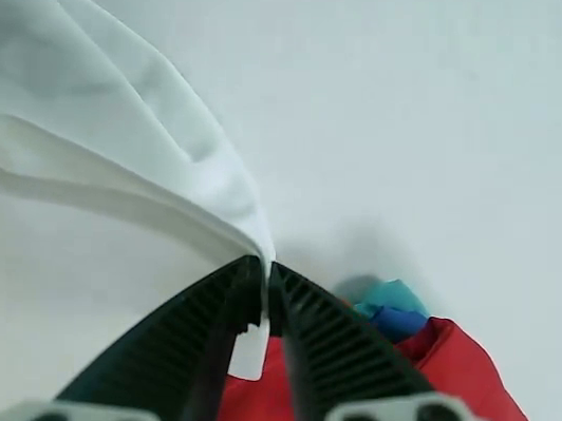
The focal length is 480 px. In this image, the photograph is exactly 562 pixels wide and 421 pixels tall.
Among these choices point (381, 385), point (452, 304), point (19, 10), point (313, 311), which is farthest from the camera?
point (452, 304)

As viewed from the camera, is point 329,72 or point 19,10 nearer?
point 19,10

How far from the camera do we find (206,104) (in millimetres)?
250

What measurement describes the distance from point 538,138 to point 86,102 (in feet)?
0.996

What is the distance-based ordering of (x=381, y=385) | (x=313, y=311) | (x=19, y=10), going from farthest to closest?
(x=19, y=10), (x=313, y=311), (x=381, y=385)

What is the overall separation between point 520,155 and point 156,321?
313 millimetres

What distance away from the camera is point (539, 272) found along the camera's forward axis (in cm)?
34.7

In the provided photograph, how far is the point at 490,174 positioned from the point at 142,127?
0.767 feet

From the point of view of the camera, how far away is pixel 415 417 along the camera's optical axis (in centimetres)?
7.6

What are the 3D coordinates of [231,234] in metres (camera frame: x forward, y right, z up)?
(0.248, -0.026, -0.013)

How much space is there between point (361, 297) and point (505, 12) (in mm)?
224

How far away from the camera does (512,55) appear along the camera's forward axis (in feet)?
1.098

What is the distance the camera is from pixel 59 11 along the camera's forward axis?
8.53 inches

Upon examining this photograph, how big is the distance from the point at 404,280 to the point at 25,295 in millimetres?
210

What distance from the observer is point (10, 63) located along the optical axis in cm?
21.2

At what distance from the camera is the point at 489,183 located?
1.076 feet

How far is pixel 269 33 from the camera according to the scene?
26.4 cm

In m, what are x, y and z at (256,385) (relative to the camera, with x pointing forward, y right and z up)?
(0.218, -0.011, -0.080)

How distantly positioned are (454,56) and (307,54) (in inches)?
4.28

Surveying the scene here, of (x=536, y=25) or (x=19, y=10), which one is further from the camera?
(x=536, y=25)

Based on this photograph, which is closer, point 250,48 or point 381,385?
point 381,385

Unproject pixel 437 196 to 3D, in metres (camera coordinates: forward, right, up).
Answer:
(0.310, 0.103, 0.009)

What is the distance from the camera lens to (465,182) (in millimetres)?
319
